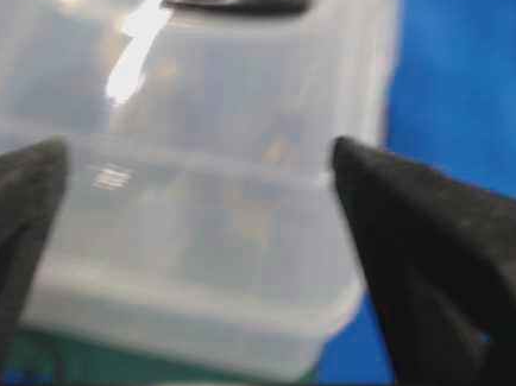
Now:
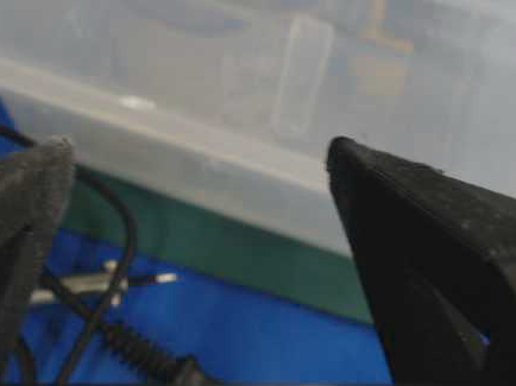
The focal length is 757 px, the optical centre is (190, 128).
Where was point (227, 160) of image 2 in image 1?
[129, 299]
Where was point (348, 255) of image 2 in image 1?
[240, 373]
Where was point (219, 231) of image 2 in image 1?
[136, 365]
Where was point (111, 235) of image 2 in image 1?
[48, 378]
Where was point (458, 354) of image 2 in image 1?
on the gripper
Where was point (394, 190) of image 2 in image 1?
on the gripper
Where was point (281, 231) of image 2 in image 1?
[184, 358]
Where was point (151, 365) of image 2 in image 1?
out of view
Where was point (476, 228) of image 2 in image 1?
on the gripper
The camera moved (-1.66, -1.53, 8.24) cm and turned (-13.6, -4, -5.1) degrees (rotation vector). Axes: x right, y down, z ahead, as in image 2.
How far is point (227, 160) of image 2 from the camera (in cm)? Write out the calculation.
Same point in image 1: (129, 299)
Lens distortion: small
Corrected for the turn = (129, 299) rotated by (13.6, 4, 5.1) degrees = (176, 113)
Disparity in x = 176 - 227 = -51 px
Pixels from centre = 176 - 190 = -14 px
Depth = (focal length * move right - pixels from centre * move ahead) / disparity = (757 * (-1.66) - (-14) * 8.24) / (-51) = (-1256.62 - (-115.36)) / (-51) = -1141.26 / (-51) = 22.4 cm
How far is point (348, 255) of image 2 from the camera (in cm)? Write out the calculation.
Same point in image 1: (240, 373)
Lens distortion: small
Corrected for the turn = (240, 373) rotated by (13.6, 4, 5.1) degrees = (277, 192)
Disparity in x = 277 - 348 = -71 px
Pixels from centre = 277 - 190 = 87 px
Depth = (focal length * move right - pixels from centre * move ahead) / disparity = (757 * (-1.66) - 87 * 8.24) / (-71) = (-1256.62 - 716.88) / (-71) = -1973.5 / (-71) = 27.8 cm
